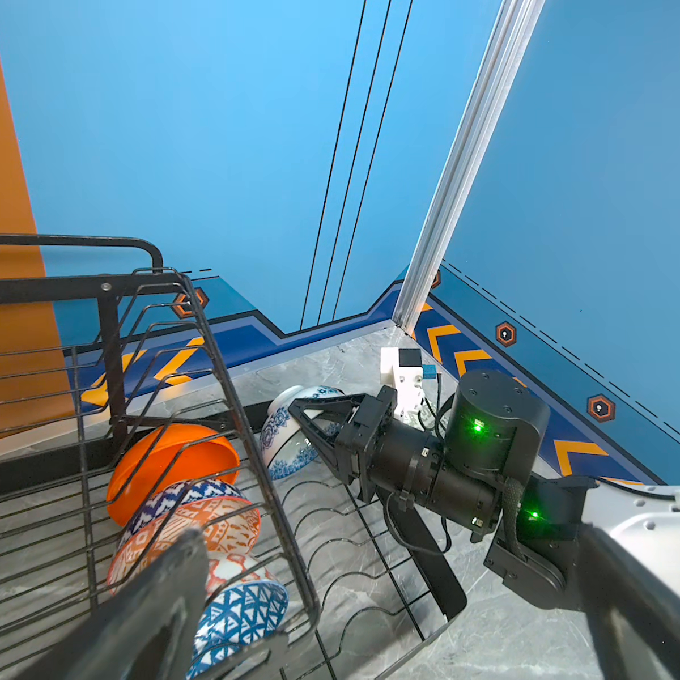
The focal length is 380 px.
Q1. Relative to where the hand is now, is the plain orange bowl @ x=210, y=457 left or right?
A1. left

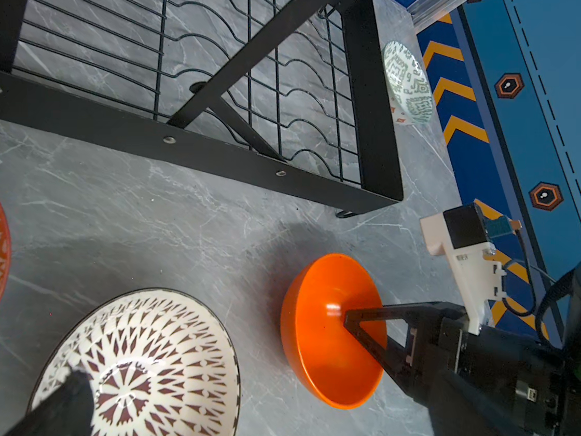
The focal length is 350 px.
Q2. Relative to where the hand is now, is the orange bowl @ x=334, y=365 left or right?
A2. right

